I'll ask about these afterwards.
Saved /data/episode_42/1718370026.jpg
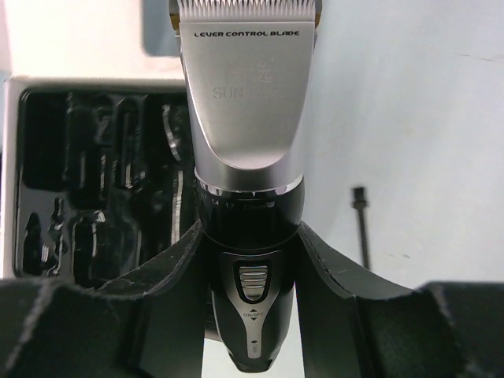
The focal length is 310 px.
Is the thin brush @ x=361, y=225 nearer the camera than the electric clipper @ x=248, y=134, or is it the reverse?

The electric clipper.

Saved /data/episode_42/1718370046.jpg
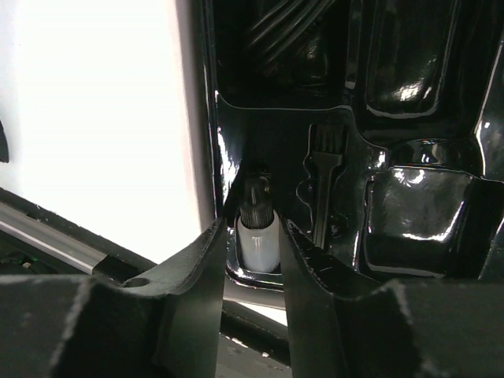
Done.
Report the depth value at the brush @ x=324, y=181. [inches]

5.6 in.

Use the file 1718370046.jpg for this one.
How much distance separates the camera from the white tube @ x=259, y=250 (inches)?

6.3 in.

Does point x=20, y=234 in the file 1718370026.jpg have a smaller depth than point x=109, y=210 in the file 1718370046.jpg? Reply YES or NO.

NO.

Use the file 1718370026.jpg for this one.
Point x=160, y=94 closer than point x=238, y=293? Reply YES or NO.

NO.

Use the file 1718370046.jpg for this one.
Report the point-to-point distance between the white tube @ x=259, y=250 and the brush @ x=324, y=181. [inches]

1.9 in.

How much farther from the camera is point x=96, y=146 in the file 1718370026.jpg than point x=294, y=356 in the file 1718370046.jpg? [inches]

8.2 in.

